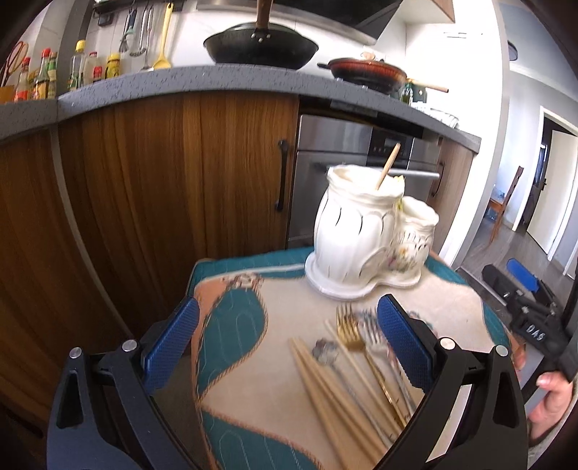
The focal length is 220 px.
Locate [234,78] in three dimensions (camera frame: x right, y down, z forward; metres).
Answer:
(-0.081, -0.249, 0.279)

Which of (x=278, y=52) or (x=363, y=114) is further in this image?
(x=363, y=114)

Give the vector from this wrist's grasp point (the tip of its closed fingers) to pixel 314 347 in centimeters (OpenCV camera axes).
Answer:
(3.1, 8.2, 8.3)

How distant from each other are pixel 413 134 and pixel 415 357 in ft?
2.726

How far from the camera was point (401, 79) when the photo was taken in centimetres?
60.3

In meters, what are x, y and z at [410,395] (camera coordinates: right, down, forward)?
(0.128, 0.163, 0.158)

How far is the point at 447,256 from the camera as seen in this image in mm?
1055

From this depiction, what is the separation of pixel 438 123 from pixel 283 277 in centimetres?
68.0

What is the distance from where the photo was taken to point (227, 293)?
26.2 cm

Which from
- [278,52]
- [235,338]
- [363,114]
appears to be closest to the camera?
[235,338]

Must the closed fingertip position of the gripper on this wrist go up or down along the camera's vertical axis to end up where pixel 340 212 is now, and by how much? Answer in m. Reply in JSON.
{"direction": "up", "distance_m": 0.059}

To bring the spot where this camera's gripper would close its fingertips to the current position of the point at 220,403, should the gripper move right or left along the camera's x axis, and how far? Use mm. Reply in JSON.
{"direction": "left", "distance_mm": 57}

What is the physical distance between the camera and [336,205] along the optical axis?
216mm

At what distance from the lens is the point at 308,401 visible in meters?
0.162

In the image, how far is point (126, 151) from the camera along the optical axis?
0.284 metres

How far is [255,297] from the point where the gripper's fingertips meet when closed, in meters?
0.142

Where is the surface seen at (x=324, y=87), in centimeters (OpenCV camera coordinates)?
(7.1, -27.9, 34.3)

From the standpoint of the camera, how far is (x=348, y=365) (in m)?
0.197

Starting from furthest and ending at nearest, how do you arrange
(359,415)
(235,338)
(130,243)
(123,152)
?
(130,243), (123,152), (235,338), (359,415)

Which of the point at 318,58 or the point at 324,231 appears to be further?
the point at 318,58

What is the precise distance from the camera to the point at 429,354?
0.060 m

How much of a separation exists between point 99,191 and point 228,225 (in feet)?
0.910

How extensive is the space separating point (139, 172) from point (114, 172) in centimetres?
4.9

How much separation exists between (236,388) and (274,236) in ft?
1.236

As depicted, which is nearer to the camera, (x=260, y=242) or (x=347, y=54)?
(x=260, y=242)

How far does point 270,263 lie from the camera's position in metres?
0.319

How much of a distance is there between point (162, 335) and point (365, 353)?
0.211 meters
